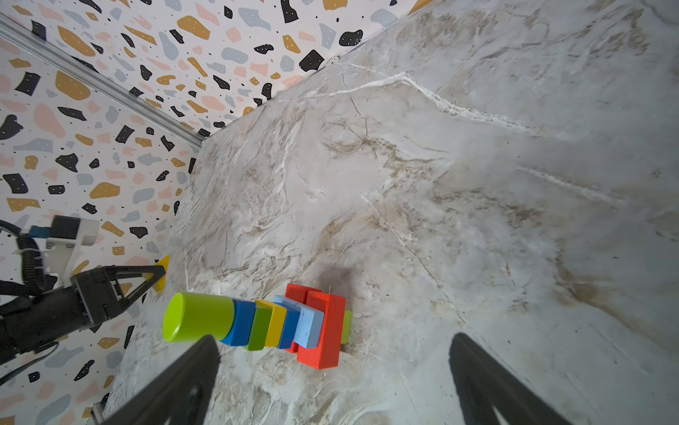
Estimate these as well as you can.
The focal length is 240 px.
<question>How much distance lies between the surface at column 377, row 56 and the surface at column 358, row 297, point to point in m? Just the number.</question>
<answer>0.347</answer>
<question>Give the depth of the surface at column 377, row 56 relative to the camera. In m, please. Just the number.</question>
<answer>0.385</answer>
<question>Taking depth into account, what's the distance between the surface at column 352, row 262 and the surface at column 100, row 242 in m? Just the number.</question>
<answer>0.736</answer>
<question>Of the two, the surface at column 352, row 262 and the surface at column 317, row 364, which is closest to the camera?</question>
<answer>surface at column 317, row 364</answer>
<question>Work out how far the surface at column 79, row 53 is from the camera's viewpoint. In m, please. Just the number.</question>
<answer>0.585</answer>
<question>Guess how far the surface at column 286, row 251 is from the lens. In m, please. Just the number.</question>
<answer>0.355</answer>
<question>The surface at column 358, row 297 is how far from the camera in m? Just the number.</question>
<answer>0.259</answer>
